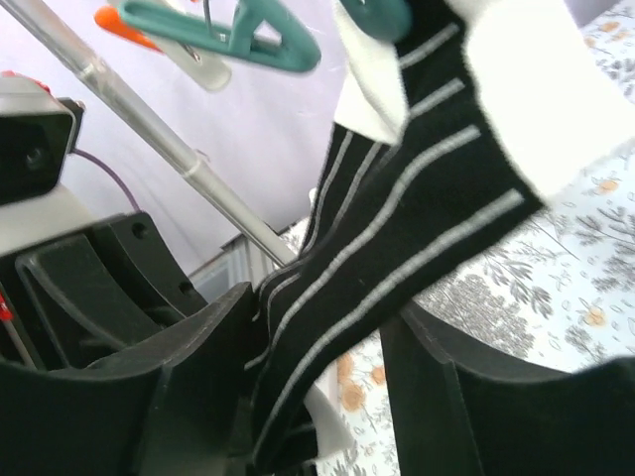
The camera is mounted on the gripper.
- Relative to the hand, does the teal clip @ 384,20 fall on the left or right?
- Right
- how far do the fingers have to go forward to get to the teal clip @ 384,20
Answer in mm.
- 17 mm
